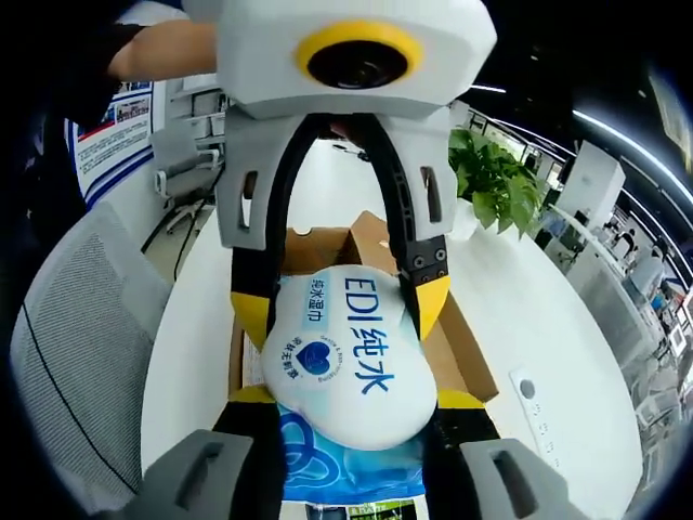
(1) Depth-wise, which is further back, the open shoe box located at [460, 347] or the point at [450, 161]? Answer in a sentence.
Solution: Of the open shoe box located at [460, 347] and the point at [450, 161], the one with the larger depth is the point at [450, 161].
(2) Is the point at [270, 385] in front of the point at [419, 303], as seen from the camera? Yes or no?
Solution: yes
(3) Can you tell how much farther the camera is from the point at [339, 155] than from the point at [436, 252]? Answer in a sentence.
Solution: The additional distance from the camera to the point at [339, 155], beyond the point at [436, 252], is 94.2 cm.
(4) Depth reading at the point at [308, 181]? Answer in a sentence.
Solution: The estimated depth of the point at [308, 181] from the camera is 71.2 cm.
